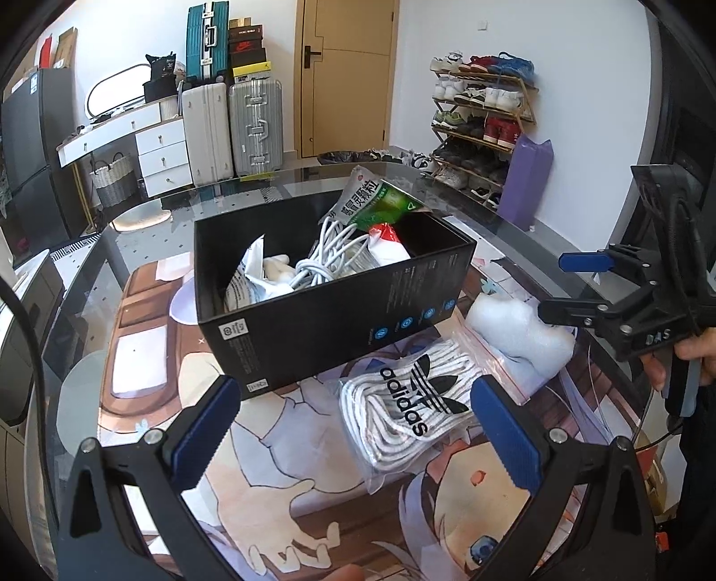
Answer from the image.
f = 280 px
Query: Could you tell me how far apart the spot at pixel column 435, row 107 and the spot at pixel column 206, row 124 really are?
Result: Approximately 170 cm.
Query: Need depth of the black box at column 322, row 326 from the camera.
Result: Approximately 15 cm.
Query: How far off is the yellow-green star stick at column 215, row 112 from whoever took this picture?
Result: No yellow-green star stick in this image.
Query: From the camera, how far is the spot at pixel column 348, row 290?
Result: Approximately 14 cm.
